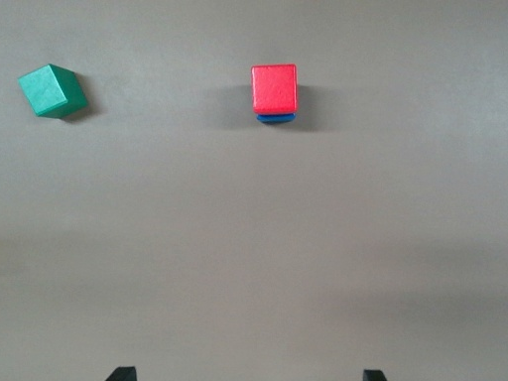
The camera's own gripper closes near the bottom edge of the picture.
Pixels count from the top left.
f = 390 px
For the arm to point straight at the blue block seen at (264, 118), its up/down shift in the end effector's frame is 17 cm up.
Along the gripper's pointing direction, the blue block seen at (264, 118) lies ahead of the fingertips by 34 cm.
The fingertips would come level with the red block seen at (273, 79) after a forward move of 28 cm.
